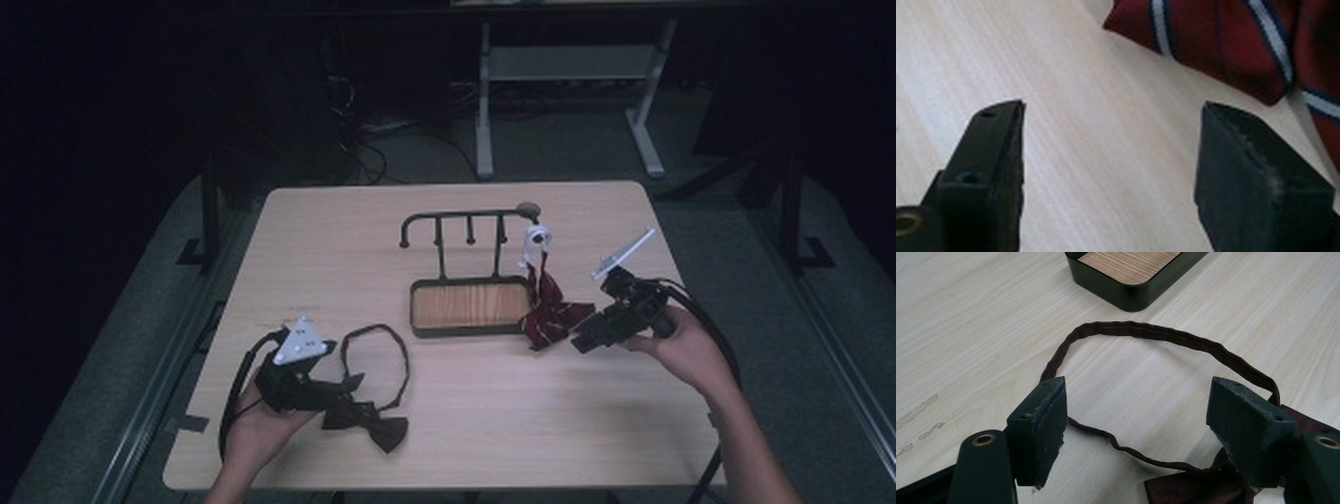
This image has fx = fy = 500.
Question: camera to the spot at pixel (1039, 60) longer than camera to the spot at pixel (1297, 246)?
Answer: yes

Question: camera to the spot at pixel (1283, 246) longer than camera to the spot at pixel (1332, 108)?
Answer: no

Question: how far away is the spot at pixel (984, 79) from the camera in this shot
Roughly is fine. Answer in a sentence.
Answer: The spot at pixel (984, 79) is at a depth of 20 cm.

